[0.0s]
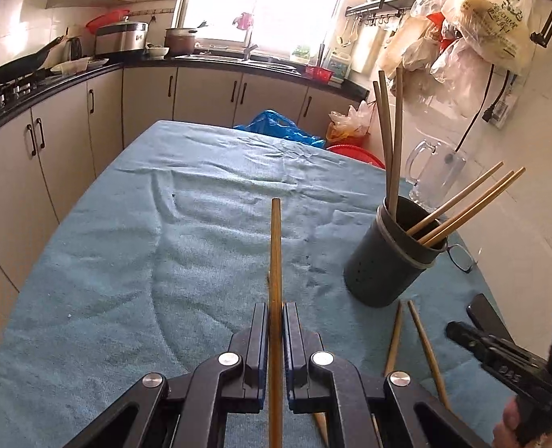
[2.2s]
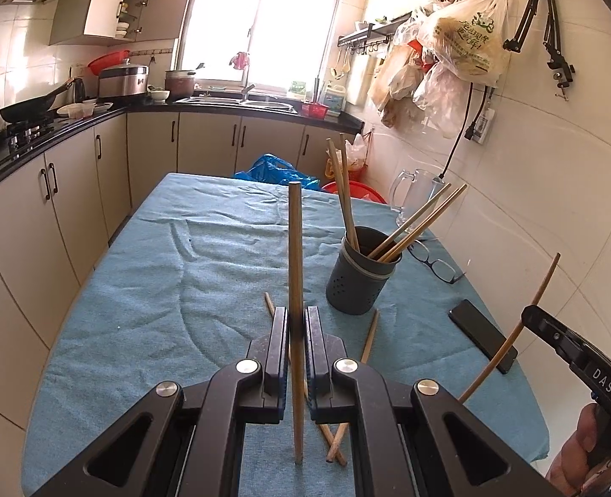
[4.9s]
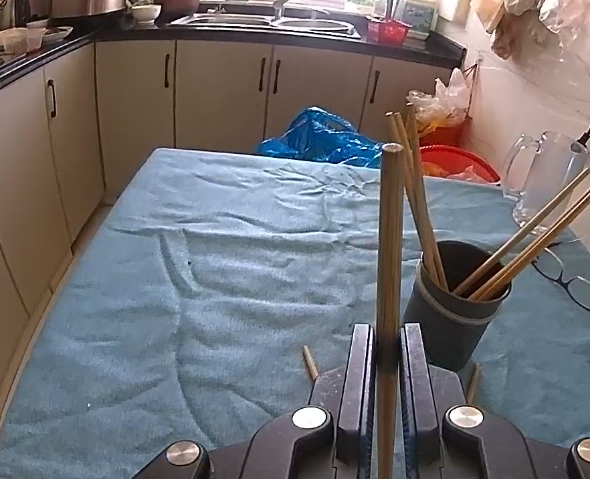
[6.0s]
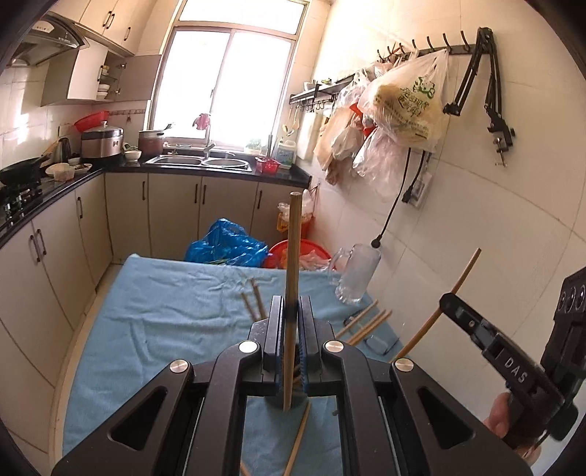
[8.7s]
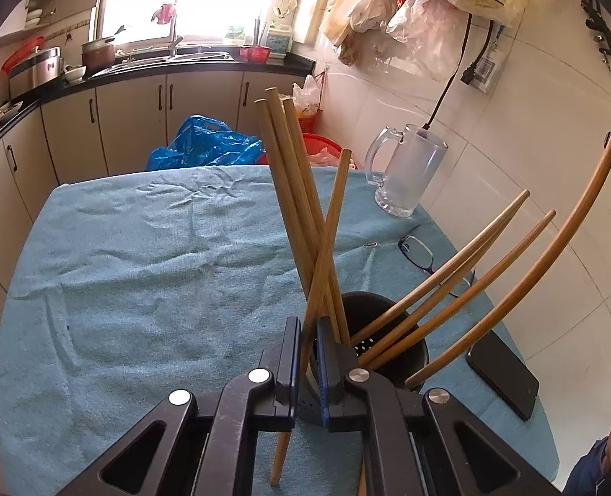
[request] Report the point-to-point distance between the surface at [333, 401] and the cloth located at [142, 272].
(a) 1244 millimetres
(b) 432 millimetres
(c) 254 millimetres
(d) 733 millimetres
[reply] (c)
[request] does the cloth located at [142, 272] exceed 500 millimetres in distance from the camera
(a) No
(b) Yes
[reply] (a)
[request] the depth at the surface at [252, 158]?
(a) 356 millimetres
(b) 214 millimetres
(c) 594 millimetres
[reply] (c)
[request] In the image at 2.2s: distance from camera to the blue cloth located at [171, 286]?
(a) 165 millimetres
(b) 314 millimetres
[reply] (b)
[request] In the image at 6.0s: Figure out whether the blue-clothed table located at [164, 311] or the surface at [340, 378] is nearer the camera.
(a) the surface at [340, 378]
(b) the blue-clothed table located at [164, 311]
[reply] (a)
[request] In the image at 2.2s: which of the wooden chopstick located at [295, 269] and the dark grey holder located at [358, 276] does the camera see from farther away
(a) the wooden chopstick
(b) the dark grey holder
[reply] (b)
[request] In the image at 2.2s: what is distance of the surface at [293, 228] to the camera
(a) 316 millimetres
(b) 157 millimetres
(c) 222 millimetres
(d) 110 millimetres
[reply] (d)
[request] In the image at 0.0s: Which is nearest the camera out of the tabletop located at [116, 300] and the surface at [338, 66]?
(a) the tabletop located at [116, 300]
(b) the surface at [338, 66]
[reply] (a)
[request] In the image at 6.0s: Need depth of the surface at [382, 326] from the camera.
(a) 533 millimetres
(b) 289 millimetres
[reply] (a)
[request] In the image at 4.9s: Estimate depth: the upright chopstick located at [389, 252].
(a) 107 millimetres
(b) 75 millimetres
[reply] (a)
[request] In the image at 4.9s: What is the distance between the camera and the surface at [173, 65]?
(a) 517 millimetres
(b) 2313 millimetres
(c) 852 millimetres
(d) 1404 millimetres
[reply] (d)
